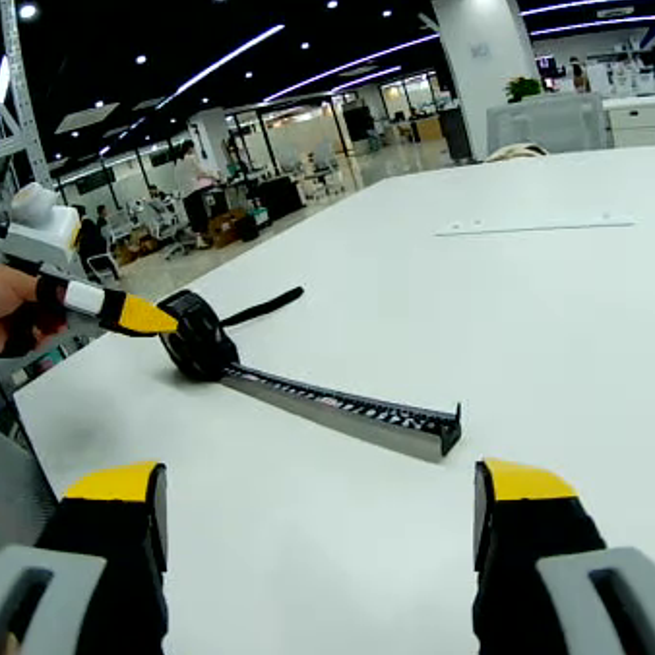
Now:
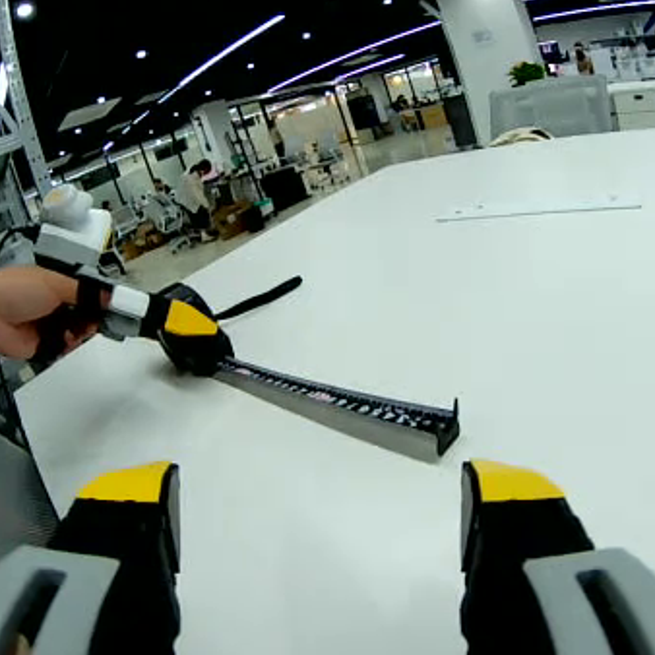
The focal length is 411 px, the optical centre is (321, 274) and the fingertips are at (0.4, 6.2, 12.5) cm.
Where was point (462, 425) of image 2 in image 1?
[463, 428]
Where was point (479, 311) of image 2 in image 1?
[477, 321]
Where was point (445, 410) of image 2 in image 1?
[447, 414]
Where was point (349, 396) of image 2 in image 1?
[356, 401]
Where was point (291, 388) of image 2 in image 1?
[299, 393]
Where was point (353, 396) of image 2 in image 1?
[360, 400]
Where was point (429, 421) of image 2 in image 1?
[433, 424]
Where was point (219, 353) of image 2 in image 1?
[226, 359]
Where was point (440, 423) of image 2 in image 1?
[444, 426]
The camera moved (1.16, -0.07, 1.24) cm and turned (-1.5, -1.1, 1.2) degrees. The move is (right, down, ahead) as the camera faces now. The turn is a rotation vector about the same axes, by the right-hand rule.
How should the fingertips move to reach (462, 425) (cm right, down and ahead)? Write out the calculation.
In image 1: (463, 428)
Lens distortion: too large to triangulate
Estimated depth ≈ 21.8 cm
Right of the camera ≈ 8.2 cm
Down from the camera ≈ 8.8 cm
Offset = (right, down, depth) - fingertips = (8.2, 8.8, 21.8) - (0.4, 6.2, 12.5) = (7.8, 2.6, 9.3) cm
Between the fingers? no
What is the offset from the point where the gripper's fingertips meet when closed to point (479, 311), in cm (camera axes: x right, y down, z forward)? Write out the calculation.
In image 1: (477, 321)
Lens distortion: small
Corrected for the turn = (477, 321) rotated by (1.5, 1.1, -1.2) degrees = (487, 307)
Disparity in x = 487 - 479 = 8 px, too small to triangulate
Estimated depth ≈ 32.4 cm
Right of the camera ≈ 13.2 cm
Down from the camera ≈ 3.1 cm
Offset = (right, down, depth) - fingertips = (13.2, 3.1, 32.4) - (0.4, 6.2, 12.5) = (12.8, -3.1, 19.9) cm
Between the fingers? no
